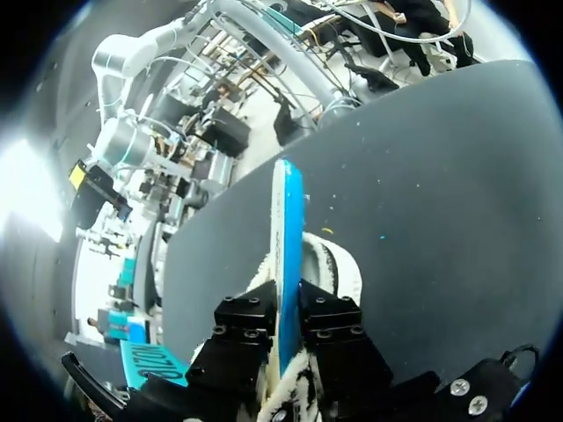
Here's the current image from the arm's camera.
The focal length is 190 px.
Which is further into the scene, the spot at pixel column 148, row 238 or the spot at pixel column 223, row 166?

The spot at pixel column 223, row 166

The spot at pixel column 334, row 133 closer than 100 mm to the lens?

No

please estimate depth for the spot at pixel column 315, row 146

Approximately 233 mm

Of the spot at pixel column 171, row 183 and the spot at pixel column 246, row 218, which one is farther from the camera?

The spot at pixel column 171, row 183

